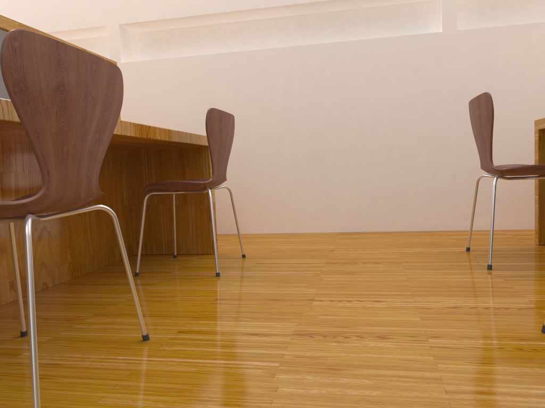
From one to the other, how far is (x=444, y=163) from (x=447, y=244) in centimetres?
67

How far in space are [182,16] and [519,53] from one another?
6.94ft

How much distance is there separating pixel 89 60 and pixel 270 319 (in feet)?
2.67

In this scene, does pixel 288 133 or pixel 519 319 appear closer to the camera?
pixel 519 319

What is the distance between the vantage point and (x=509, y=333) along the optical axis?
1.15m

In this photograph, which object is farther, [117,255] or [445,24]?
[445,24]

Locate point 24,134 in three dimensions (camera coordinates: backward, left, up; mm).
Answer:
(-1368, 718, 203)

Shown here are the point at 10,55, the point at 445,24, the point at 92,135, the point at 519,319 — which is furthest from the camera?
the point at 445,24

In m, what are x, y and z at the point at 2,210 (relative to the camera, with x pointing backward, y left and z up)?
(-0.86, 0.49, -0.01)

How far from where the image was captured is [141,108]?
10.7ft

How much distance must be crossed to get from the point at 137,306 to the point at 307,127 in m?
2.08

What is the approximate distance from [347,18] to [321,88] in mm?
557

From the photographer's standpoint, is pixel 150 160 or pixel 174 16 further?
pixel 174 16

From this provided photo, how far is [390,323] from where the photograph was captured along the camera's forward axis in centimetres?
126

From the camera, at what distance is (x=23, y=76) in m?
0.82

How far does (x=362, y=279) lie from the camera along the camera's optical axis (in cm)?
177

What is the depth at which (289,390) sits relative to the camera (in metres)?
0.91

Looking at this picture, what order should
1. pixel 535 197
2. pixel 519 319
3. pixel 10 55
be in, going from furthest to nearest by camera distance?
pixel 535 197 → pixel 519 319 → pixel 10 55

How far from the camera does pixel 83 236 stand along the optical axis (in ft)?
6.83

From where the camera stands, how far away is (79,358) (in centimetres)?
111

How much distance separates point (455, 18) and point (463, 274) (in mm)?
1768

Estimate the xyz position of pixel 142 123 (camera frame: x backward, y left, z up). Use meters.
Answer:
(-3.27, 0.90, 0.56)

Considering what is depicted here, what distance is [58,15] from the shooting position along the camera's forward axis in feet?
10.9
